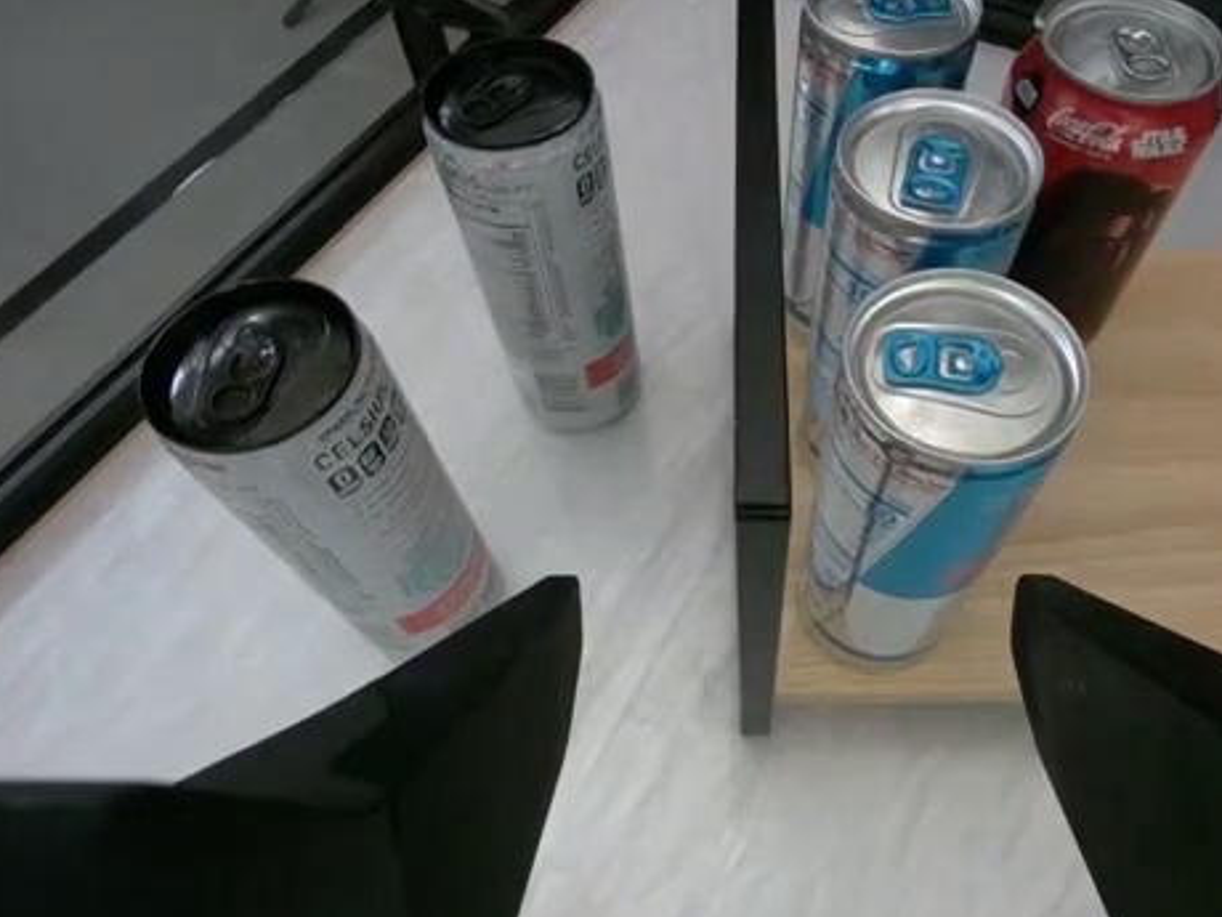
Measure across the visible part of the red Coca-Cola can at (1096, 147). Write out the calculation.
Real size ≈ 6.1 cm
Edges: (1004, 95), (1179, 195)
Size in the image = √((1179 - 1004)² + (195 - 95)²) = 202 px
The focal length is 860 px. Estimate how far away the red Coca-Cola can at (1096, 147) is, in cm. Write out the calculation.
Depth = focal length · real size / size in the image = 860 · 6.1 / 202 = 26.0 cm
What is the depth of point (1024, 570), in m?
0.296
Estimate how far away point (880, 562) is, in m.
0.216
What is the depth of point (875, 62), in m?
0.239
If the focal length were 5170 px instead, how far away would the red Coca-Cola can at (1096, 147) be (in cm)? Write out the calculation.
Depth = focal length · real size / size in the image = 5170 · 6.1 / 202 = 156.1 cm
